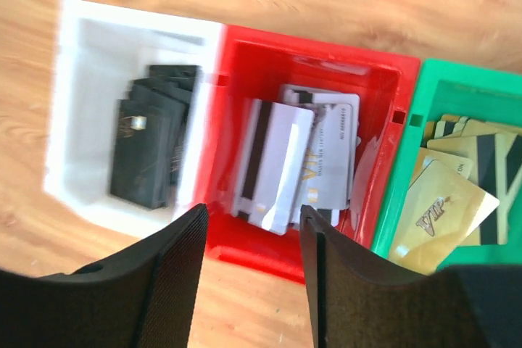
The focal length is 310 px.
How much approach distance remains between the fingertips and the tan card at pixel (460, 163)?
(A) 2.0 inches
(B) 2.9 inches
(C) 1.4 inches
B
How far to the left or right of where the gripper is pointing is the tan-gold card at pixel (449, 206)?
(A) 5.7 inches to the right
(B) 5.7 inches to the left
A
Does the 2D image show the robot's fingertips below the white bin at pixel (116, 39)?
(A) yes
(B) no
A
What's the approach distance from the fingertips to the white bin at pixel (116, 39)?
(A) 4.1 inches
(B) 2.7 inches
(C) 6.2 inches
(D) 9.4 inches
C
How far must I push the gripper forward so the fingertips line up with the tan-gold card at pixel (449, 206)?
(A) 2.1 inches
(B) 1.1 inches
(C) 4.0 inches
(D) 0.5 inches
A
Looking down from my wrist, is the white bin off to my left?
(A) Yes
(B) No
A
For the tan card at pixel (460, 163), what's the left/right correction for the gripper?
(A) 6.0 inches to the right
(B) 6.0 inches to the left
A
